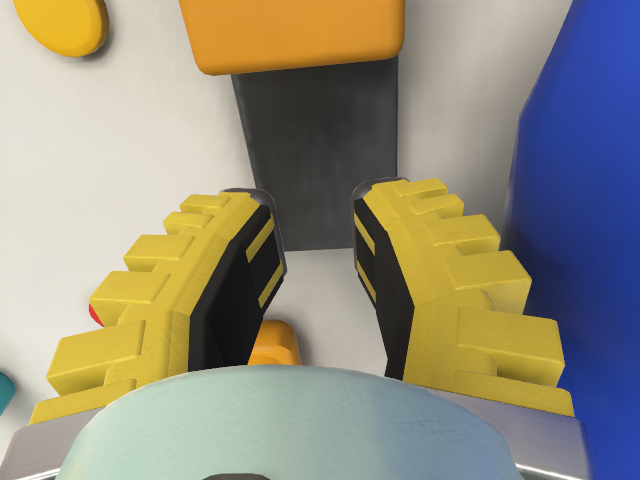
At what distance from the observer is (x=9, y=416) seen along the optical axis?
0.979 feet

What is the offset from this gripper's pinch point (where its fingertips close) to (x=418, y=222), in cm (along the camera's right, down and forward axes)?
(2.4, -0.7, -2.3)

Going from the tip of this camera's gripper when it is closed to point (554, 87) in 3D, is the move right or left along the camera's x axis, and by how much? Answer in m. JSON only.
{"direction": "right", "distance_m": 0.042}

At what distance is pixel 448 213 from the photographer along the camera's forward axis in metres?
0.101

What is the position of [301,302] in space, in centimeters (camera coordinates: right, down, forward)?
(-1.0, 3.3, 21.4)

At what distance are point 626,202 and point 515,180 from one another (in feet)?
0.077

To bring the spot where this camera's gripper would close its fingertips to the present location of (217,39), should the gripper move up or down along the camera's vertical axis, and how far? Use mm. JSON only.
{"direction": "up", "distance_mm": 48}

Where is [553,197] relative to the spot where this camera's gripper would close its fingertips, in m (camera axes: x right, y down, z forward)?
(0.045, -0.011, -0.041)

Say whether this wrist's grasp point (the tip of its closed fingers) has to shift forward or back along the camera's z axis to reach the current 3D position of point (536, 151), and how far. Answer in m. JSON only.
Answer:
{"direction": "back", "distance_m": 0.042}

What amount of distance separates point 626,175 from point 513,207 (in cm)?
2.6

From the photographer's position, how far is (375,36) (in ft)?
0.297

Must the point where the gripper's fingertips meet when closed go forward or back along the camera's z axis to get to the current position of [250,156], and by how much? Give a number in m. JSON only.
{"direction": "forward", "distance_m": 0.035}

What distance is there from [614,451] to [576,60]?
0.315 feet

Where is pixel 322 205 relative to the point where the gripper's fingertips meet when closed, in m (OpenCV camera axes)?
(0.002, -0.017, 0.047)

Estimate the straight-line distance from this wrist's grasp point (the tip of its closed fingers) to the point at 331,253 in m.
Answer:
0.075

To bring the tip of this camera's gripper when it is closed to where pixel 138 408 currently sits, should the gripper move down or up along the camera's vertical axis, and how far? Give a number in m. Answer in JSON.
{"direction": "down", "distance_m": 0.016}

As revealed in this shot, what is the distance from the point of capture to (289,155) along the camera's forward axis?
0.152 m

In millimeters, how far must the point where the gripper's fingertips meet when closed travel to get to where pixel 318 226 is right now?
54

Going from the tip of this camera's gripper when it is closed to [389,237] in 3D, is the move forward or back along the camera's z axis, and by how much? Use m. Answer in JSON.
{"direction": "back", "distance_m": 0.023}

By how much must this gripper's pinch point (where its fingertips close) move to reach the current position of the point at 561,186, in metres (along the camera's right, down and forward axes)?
(0.045, -0.012, -0.044)
